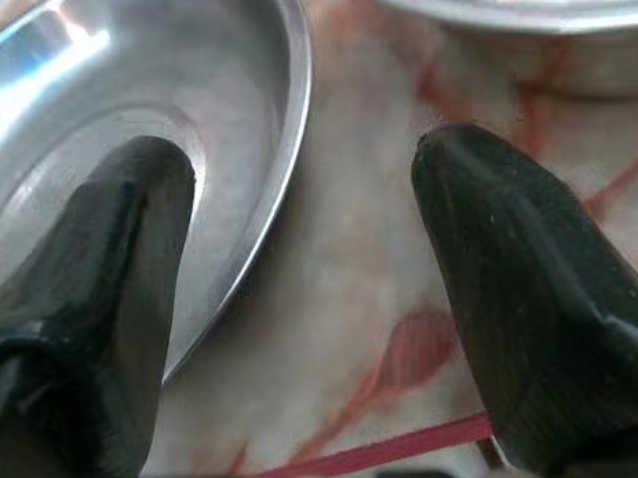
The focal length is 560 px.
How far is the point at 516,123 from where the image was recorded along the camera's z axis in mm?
129

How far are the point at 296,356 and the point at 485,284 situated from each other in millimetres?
61

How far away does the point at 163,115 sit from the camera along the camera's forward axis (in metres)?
0.184

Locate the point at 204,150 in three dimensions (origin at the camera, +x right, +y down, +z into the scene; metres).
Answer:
(-0.035, -0.027, 0.169)

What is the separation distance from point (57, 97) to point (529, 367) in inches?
7.79

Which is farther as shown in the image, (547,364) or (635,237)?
(635,237)

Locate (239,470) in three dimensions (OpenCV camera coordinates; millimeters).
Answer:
(-18, 51, 123)

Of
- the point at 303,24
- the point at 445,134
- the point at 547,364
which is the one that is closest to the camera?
the point at 547,364

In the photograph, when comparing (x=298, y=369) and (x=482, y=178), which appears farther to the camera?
(x=298, y=369)

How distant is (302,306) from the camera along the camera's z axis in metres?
0.127

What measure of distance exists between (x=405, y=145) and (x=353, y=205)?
0.065ft

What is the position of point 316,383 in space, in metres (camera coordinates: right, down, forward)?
(-0.001, 0.030, 0.118)

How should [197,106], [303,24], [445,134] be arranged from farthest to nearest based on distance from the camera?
1. [197,106]
2. [303,24]
3. [445,134]

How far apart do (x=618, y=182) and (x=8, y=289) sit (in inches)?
4.21

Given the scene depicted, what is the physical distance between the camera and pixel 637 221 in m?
0.106

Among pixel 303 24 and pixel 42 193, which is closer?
pixel 303 24

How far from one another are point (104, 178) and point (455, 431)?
0.074 metres

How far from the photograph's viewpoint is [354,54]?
0.162 m

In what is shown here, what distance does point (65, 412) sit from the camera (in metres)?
0.060

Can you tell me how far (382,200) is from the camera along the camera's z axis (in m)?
0.132

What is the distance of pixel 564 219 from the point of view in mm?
65

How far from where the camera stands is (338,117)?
0.152 meters
